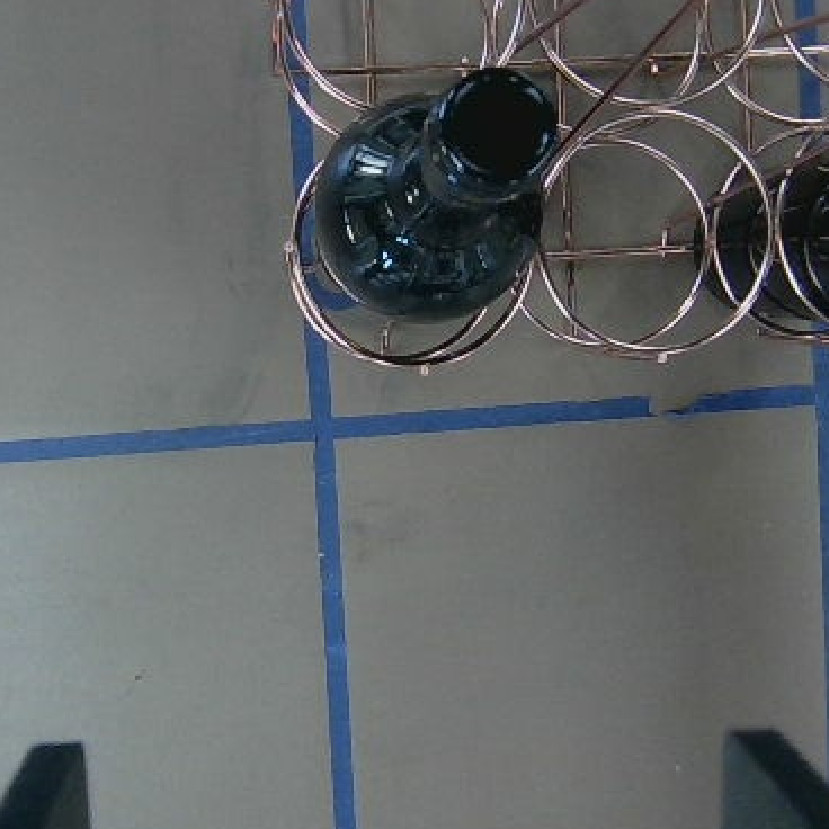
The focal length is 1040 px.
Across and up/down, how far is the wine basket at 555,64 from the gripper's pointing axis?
right by 0.087 m and up by 0.164 m
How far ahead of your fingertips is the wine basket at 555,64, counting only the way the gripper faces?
0.298 m
